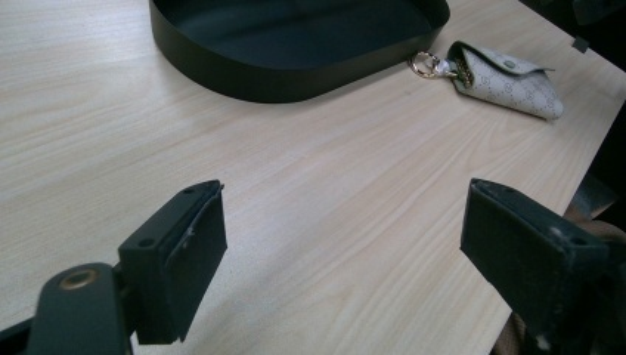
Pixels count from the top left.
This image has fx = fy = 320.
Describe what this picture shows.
Two dark gripper jaws are held open over a light wood-grain table, with a dark rounded tray and a small pale patterned pouch with a metal ring farther back.
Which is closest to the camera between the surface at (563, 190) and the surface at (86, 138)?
The surface at (86, 138) is nearer the lens.
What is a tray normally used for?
A tray is normally used for holding or carrying items.
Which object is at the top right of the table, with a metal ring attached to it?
It is a small pale patterned pouch with a snap-style flap.
